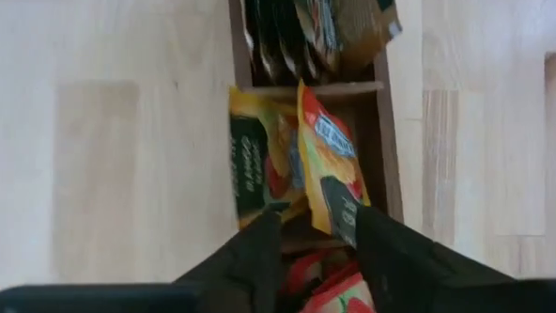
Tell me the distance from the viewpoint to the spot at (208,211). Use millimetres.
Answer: 191
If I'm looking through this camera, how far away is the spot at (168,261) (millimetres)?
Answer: 187
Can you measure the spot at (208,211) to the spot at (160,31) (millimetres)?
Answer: 116
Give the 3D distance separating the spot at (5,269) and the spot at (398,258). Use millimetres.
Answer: 220
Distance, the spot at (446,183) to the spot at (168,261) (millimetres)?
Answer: 189
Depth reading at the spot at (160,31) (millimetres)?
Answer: 193
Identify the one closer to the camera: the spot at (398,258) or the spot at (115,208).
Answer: spot at (398,258)
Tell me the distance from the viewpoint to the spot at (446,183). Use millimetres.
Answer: 203
